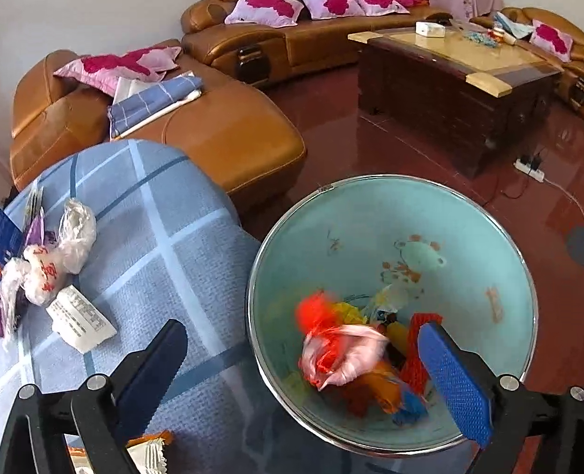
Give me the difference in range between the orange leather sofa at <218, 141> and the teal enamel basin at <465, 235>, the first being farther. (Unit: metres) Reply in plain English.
Looks like 0.520 metres.
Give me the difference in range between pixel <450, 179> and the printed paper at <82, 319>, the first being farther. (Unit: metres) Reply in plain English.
Looks like 0.888 metres.
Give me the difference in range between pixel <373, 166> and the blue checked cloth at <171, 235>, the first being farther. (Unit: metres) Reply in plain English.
Looks like 0.942 metres.
